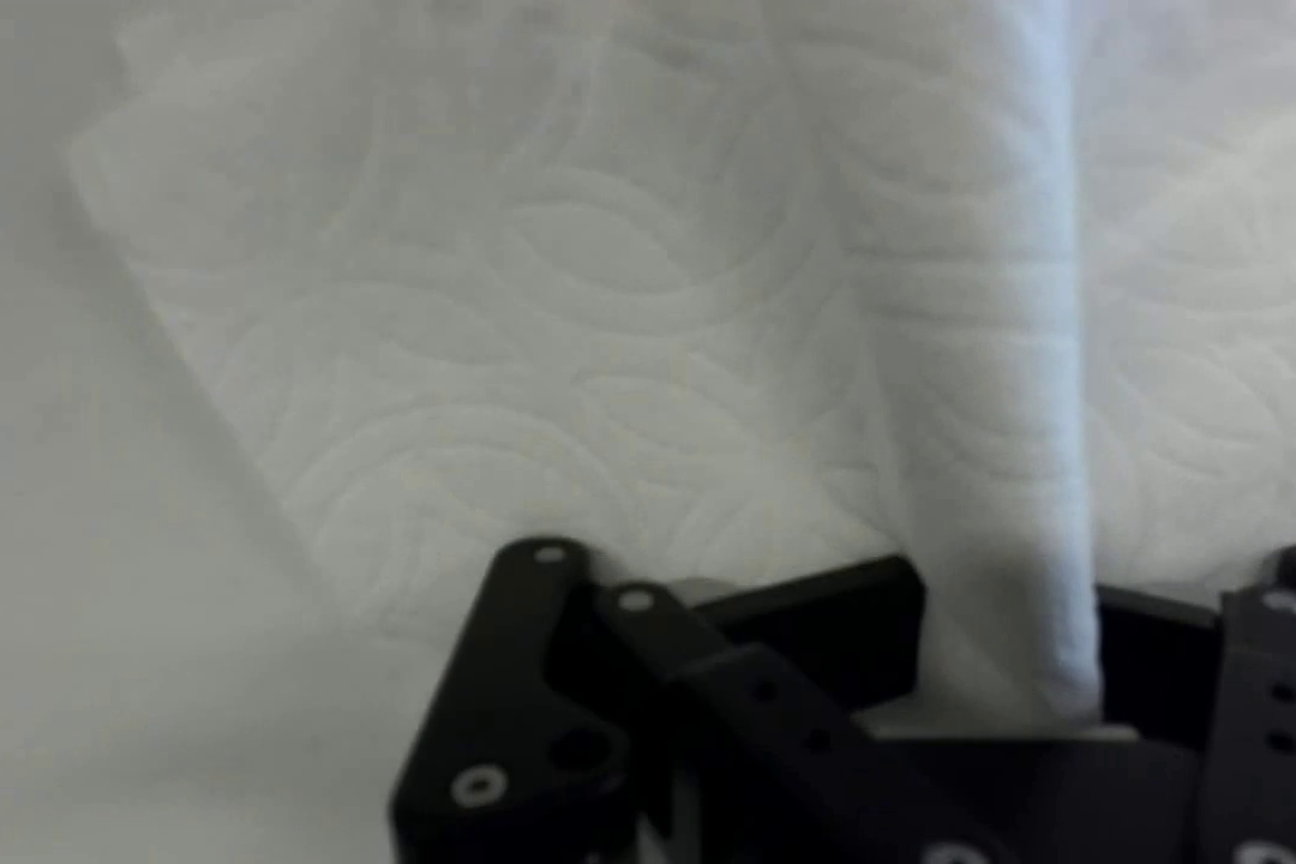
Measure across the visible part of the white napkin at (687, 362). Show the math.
Actual size: about 12.5 cm
Edges: (187, 362), (1078, 362)
Size in the image = 1078 - 187 = 891 px
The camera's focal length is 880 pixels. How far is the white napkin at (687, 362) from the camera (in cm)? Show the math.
Depth = focal length * actual size / size in the image = 880 * 12.5 / 891 = 12.3 cm
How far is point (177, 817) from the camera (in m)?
0.143
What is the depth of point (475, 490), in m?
0.132
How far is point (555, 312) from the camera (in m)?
0.126
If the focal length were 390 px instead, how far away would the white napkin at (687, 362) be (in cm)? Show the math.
Depth = focal length * actual size / size in the image = 390 * 12.5 / 891 = 5.5 cm
